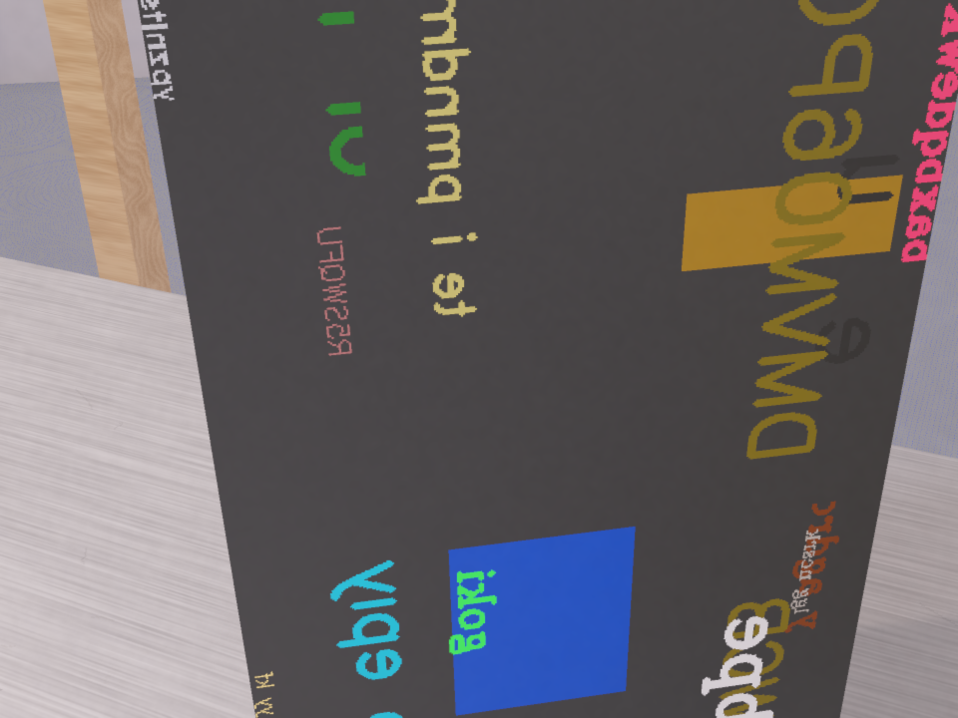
the spot at <405, 341> distance to camera: 14.6 cm
camera depth of the spot at <726, 89>: 13.6 cm
the spot at <884, 380> range from camera: 16.1 cm
